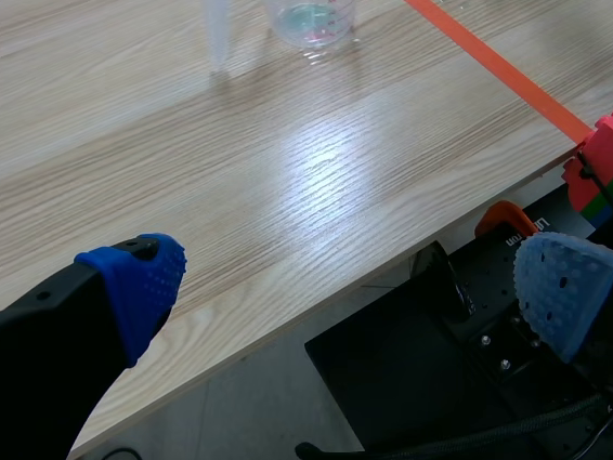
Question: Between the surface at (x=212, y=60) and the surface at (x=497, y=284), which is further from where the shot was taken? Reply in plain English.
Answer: In this photo, of the surface at (x=497, y=284) and the surface at (x=212, y=60), the more distant one is the surface at (x=497, y=284).

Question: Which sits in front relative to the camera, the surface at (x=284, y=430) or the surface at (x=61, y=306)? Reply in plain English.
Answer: Of the surface at (x=284, y=430) and the surface at (x=61, y=306), the camera is closer to the surface at (x=61, y=306).

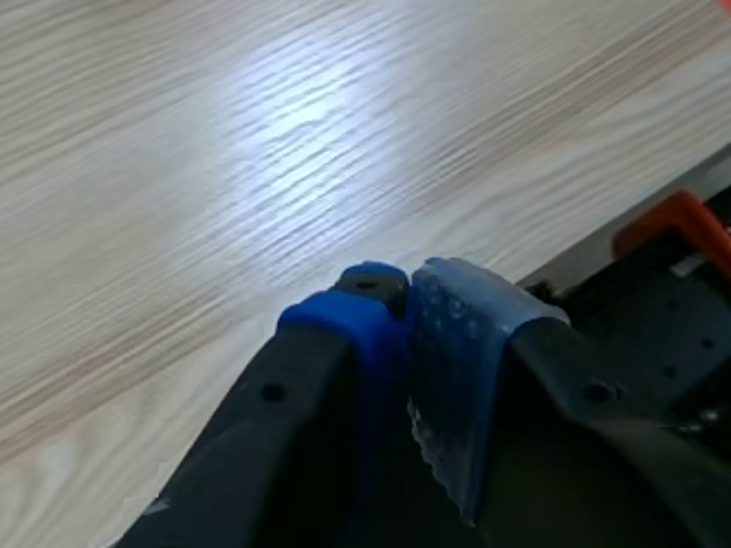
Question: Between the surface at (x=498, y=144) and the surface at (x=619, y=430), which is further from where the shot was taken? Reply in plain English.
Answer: In this photo, of the surface at (x=619, y=430) and the surface at (x=498, y=144), the more distant one is the surface at (x=498, y=144).

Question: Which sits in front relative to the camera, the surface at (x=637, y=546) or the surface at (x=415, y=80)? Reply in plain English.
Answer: Of the surface at (x=637, y=546) and the surface at (x=415, y=80), the camera is closer to the surface at (x=637, y=546).

